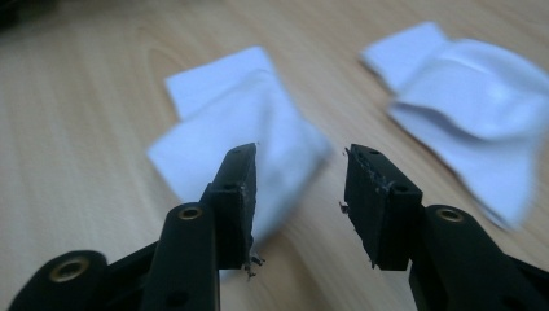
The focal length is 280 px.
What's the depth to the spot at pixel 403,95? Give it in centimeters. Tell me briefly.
The spot at pixel 403,95 has a depth from the camera of 17.7 centimetres.
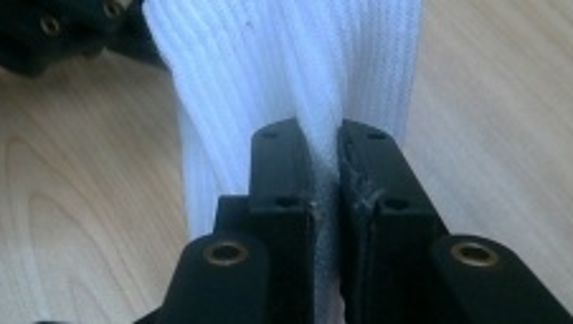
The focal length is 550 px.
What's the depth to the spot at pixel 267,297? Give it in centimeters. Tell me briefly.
The spot at pixel 267,297 has a depth from the camera of 6.5 centimetres.
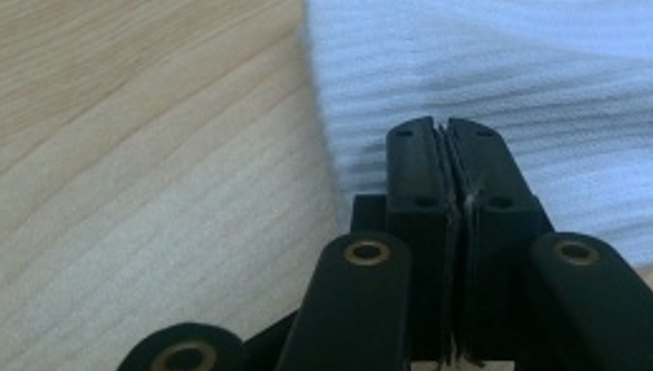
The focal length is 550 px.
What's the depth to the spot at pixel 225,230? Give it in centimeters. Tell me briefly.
The spot at pixel 225,230 has a depth from the camera of 12.2 centimetres.
